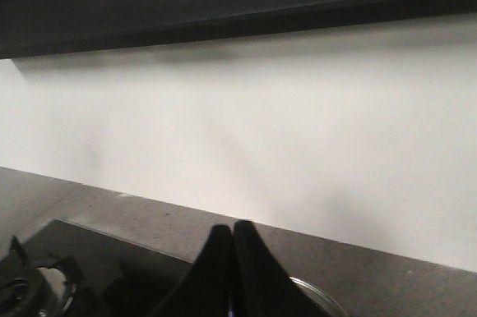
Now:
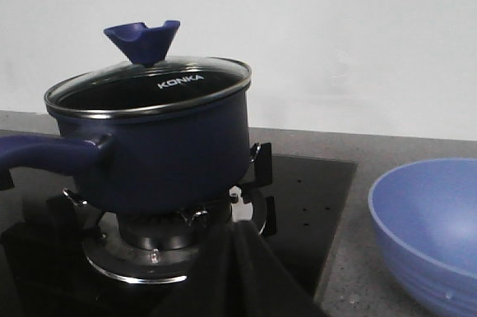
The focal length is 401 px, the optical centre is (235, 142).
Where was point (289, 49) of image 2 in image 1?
[405, 173]
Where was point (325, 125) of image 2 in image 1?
[457, 259]
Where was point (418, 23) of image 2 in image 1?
out of view
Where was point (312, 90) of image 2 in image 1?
[438, 221]
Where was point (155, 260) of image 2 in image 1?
out of view
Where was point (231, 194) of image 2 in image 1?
out of view
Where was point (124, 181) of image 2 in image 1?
out of view
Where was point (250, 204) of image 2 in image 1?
out of view
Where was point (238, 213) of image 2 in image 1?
out of view
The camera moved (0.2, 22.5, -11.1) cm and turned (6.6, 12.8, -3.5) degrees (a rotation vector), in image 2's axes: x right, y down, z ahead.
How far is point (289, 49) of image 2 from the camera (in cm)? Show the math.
Match in image 1: (405, 173)
Lens distortion: small
With the camera's turn undone = (405, 173) rotated by (-6.6, -12.8, 3.5) degrees = (305, 224)
Disparity in y = 224 - 49 = 175 px
Pixels from centre = 224 - 142 = 82 px
Depth = (focal length * move down - pixels from centre * move ahead) / disparity = (401 * 22.5 - 82 * (-11.1)) / 175 = (9022.5 - (-910.2)) / 175 = 9932.7 / 175 = 56.8 cm
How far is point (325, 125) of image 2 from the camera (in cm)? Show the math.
Match in image 1: (457, 259)
Lens distortion: small
With the camera's turn undone = (457, 259) rotated by (-6.6, -12.8, 3.5) degrees = (349, 308)
Disparity in y = 308 - 125 = 183 px
Pixels from centre = 308 - 142 = 166 px
Depth = (focal length * move down - pixels from centre * move ahead) / disparity = (401 * 22.5 - 166 * (-11.1)) / 183 = (9022.5 - (-1842.6)) / 183 = 10865.1 / 183 = 59.4 cm
